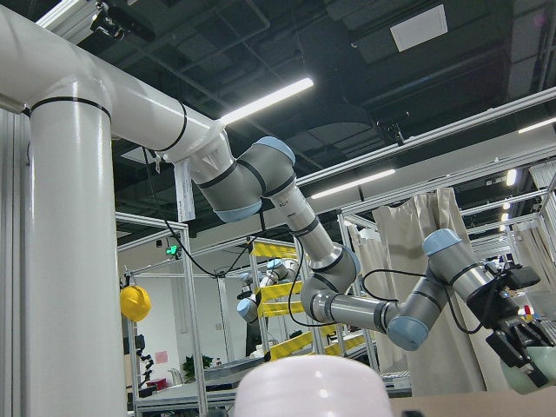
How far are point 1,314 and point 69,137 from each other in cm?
32.2

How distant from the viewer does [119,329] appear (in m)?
0.596

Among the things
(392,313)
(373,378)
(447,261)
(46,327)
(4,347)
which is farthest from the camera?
(392,313)

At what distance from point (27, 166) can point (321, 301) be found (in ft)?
2.412

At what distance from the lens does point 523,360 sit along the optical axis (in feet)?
2.230

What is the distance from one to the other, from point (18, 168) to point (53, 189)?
0.743 ft

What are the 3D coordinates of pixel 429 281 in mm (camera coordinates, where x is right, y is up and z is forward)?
(327, -163, 873)

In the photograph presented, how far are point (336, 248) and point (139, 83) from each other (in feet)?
2.322

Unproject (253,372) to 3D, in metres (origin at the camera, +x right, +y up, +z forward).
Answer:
(-0.010, -0.066, 0.160)

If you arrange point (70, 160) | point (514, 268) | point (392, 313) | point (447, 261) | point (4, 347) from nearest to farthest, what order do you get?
1. point (70, 160)
2. point (4, 347)
3. point (514, 268)
4. point (447, 261)
5. point (392, 313)

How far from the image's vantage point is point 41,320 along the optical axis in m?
0.543

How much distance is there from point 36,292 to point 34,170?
18.0 centimetres

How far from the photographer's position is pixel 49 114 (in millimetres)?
613

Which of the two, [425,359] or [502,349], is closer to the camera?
[502,349]

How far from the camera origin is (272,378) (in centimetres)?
14.6

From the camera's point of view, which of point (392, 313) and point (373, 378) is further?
point (392, 313)

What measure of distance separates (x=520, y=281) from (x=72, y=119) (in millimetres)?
787

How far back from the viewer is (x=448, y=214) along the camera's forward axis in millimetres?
1974

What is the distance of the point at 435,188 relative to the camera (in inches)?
81.09

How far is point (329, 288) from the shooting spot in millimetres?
1119

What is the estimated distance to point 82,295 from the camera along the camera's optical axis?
56.4cm

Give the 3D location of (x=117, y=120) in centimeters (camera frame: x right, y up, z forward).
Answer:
(-29.2, 15.7, 72.6)

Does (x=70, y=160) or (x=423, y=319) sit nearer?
(x=70, y=160)
